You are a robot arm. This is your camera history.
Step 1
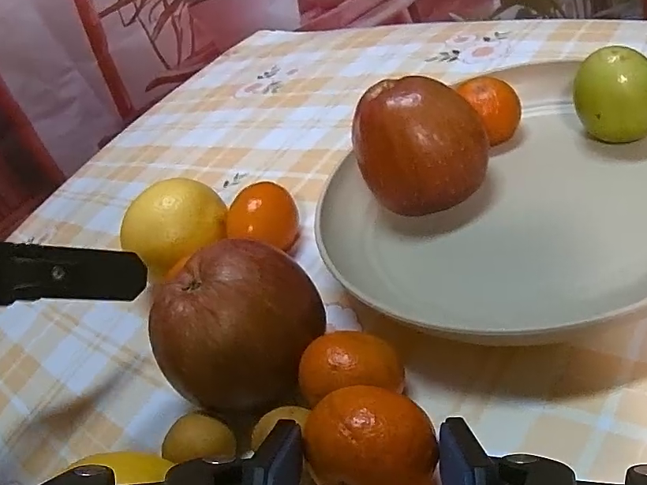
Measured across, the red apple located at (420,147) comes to 6.0cm.
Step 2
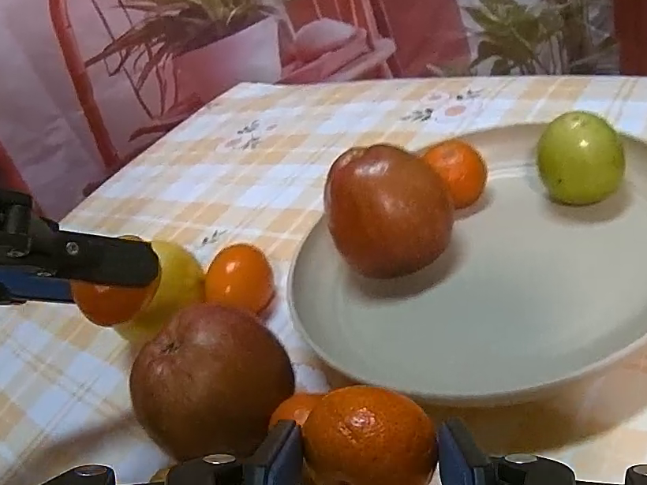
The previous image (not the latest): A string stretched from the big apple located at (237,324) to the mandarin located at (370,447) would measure 8.1cm.
